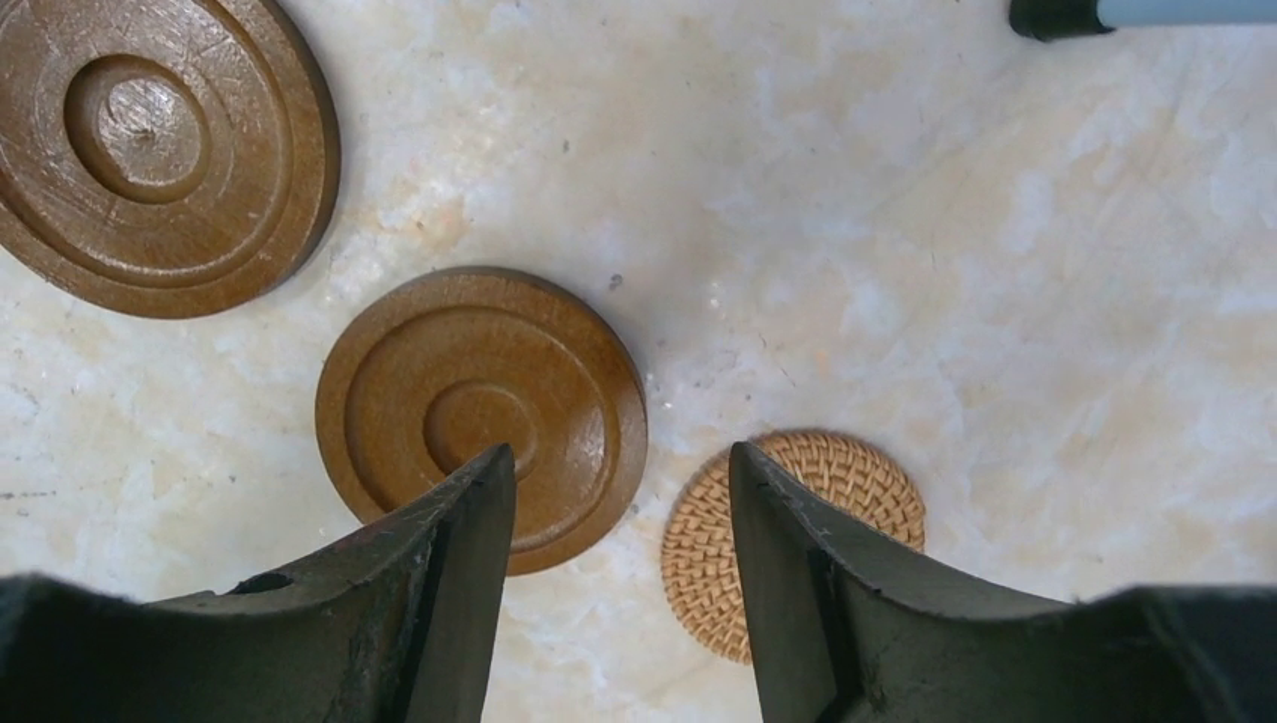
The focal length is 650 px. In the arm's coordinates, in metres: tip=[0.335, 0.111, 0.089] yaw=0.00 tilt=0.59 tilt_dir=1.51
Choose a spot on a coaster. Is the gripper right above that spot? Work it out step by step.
Coaster: at (481, 362)
Spot straight below the gripper: (616, 376)
Error right in the picture ≈ -0.044 m
Error up in the picture ≈ 0.004 m
Picture right, in the arm's axes = (cos(yaw), sin(yaw)) = (cos(0.00), sin(0.00)) = (1.000, 0.000)
Picture up, in the arm's axes = (-sin(yaw), cos(yaw)) = (0.000, 1.000)
Move = error right * picture right + error up * picture up = -0.044 * (1.000, 0.000) + 0.004 * (0.000, 1.000) = (-0.044, 0.004) m
Target = tip + move = (0.335, 0.111) + (-0.044, 0.004) = (0.291, 0.115) m
Distance to move = sqrt((-0.044)^2 + 0.004^2) = 0.044 m
Lined up (within 0.02 m)? 0.044 >= 0.02, so no
